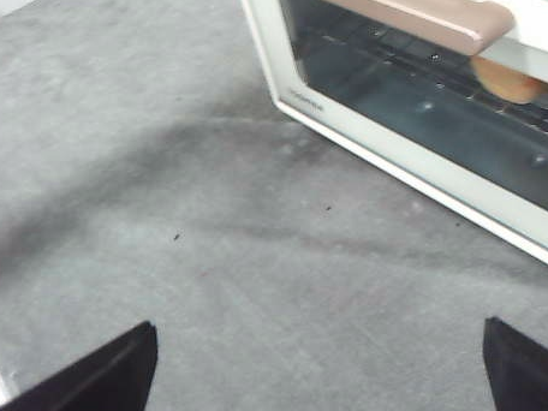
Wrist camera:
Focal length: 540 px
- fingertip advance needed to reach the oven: 280 millimeters.
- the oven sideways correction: Right 151 millimeters.
